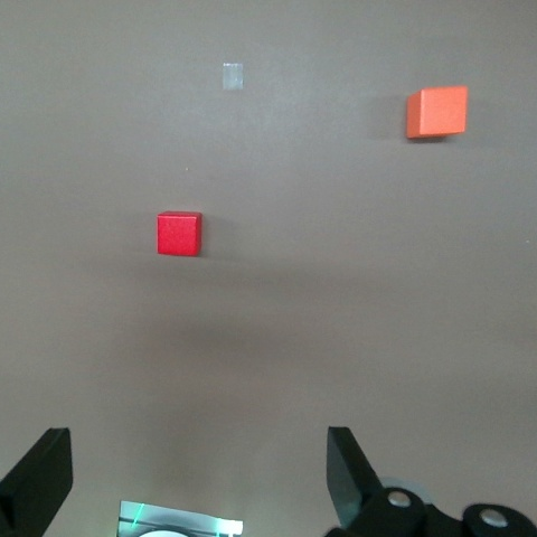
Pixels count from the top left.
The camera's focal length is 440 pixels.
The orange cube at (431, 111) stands 47 mm high.
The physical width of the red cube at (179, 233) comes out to 52 mm.
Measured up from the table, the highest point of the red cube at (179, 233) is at 50 mm.
